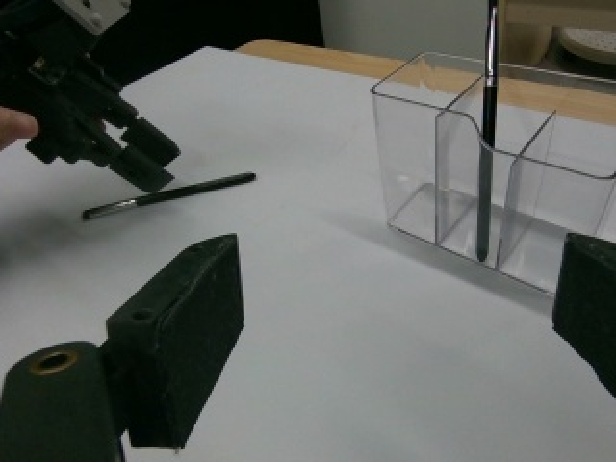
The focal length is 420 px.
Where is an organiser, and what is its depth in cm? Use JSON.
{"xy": [570, 120], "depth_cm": 22.7}
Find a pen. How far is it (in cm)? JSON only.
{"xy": [241, 178], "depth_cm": 35.4}
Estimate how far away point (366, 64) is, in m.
0.552
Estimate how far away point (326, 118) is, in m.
0.419
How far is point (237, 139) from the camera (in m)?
0.412
